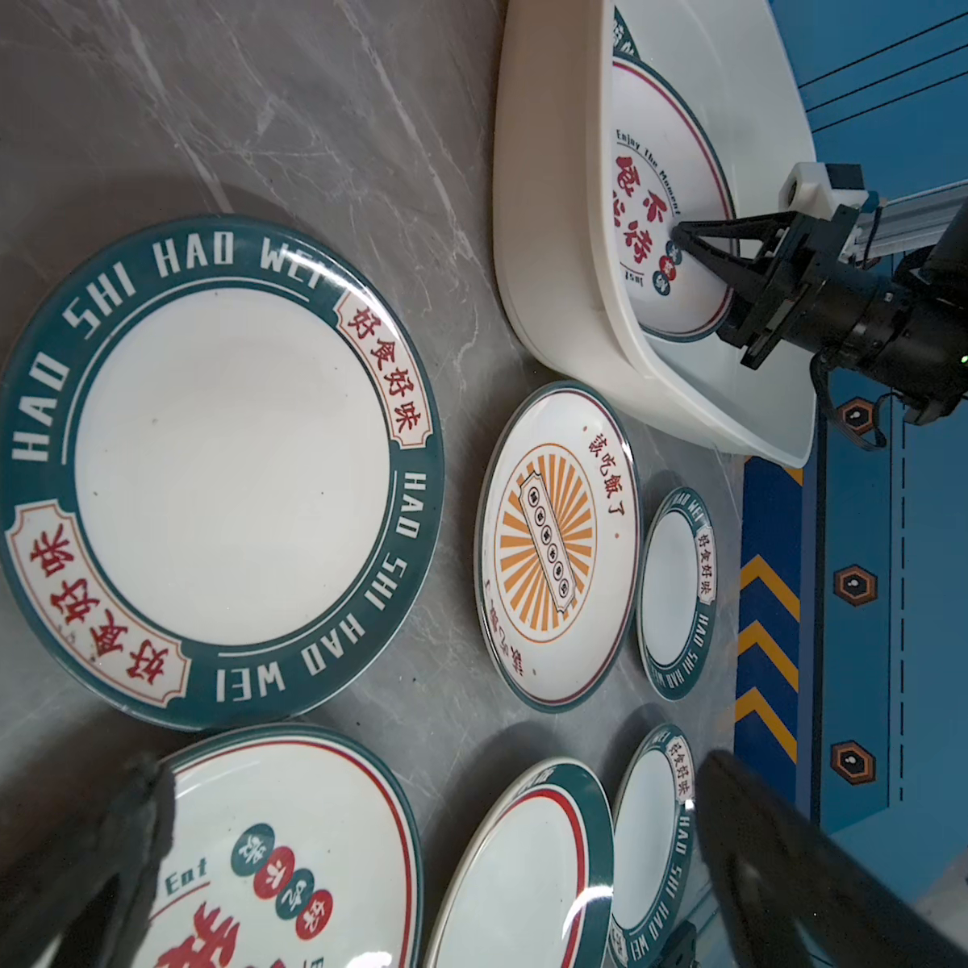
To line up with the thin-rimmed white plate seen at <557, 532>, the gripper must shift right.
The along-axis distance from the fingertips to the thin-rimmed white plate seen at <557, 532> works out to 25.8cm.
